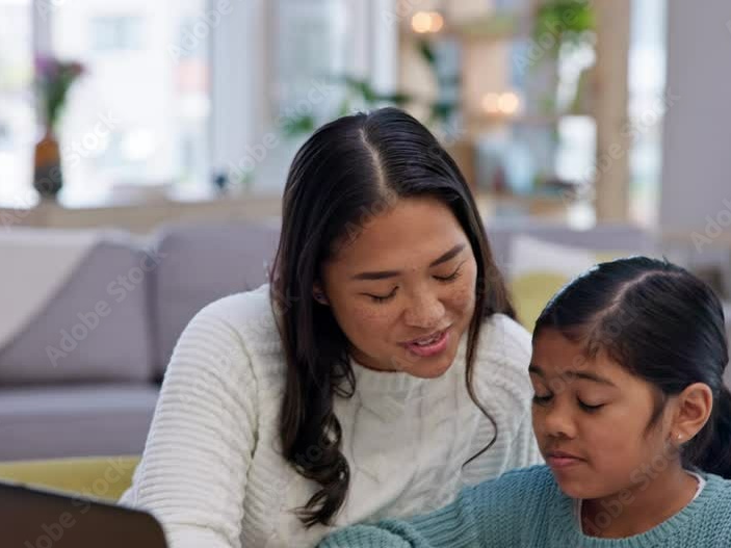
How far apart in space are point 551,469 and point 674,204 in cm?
479

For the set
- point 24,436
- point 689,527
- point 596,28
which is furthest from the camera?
point 596,28

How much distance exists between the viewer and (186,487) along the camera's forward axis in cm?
128

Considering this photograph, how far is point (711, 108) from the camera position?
5.78 metres

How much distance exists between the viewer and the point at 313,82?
7.19 metres

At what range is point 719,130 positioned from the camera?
5.77 metres

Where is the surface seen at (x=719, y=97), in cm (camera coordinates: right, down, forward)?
(159, -79, 576)

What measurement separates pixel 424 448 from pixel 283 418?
0.18 metres

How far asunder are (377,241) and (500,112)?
456 centimetres

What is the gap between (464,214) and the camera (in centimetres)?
133

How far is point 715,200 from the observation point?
5.78 m

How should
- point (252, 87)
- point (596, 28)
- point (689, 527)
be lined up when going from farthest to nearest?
point (252, 87) → point (596, 28) → point (689, 527)

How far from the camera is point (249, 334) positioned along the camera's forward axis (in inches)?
54.8

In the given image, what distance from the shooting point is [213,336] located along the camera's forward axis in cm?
138

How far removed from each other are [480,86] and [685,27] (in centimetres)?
97

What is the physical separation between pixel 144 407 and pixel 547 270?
1115 millimetres

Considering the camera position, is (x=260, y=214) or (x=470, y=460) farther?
(x=260, y=214)

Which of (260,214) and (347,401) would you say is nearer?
(347,401)

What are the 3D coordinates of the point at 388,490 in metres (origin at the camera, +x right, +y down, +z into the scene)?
(0.03, 0.24, 1.42)

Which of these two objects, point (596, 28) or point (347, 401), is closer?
point (347, 401)

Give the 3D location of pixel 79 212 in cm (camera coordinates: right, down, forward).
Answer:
(-109, -23, 481)

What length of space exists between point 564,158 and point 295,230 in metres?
4.75

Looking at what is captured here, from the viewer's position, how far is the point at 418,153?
1.33m
